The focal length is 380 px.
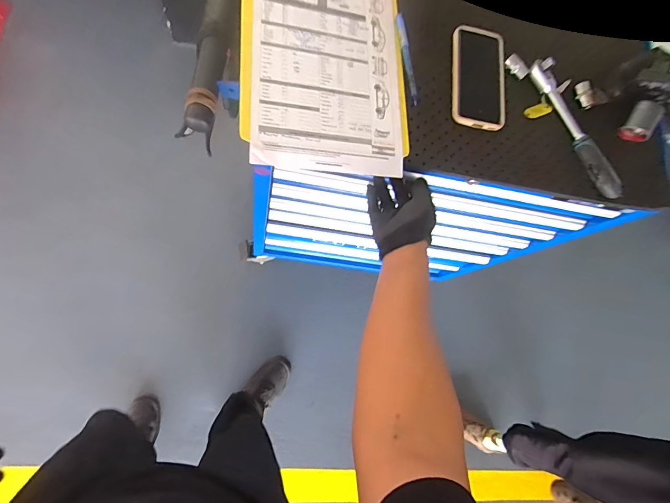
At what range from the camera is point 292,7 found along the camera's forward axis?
53.4 cm

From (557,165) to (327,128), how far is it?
37.1 cm

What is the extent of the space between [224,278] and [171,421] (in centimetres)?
52.8

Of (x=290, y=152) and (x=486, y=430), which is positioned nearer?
(x=290, y=152)

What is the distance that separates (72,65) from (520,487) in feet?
7.479

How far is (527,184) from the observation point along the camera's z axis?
58.0cm

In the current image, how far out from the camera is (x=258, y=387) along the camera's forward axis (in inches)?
50.52

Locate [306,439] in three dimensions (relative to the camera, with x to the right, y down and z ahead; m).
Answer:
(-0.097, 0.634, 1.277)

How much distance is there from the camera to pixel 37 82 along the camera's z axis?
1344 millimetres

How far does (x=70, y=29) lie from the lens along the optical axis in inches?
52.48

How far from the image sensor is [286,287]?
1422 millimetres

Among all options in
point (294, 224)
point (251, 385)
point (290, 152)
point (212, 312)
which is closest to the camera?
point (290, 152)

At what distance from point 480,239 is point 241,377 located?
95.9 centimetres

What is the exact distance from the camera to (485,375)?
5.326 ft

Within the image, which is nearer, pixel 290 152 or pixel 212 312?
pixel 290 152

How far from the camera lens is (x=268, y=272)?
1.429m

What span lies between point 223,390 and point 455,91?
1.240 meters

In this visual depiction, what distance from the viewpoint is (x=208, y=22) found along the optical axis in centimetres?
55.5

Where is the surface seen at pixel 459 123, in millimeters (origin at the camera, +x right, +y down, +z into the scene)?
(188, -194, 571)

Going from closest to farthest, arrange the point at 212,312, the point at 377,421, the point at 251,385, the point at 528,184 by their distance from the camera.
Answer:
the point at 377,421
the point at 528,184
the point at 251,385
the point at 212,312

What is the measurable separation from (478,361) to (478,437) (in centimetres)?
35.7

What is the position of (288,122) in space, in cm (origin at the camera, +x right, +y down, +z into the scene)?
(-6.1, -17.0, 49.7)

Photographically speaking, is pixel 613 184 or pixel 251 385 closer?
pixel 613 184
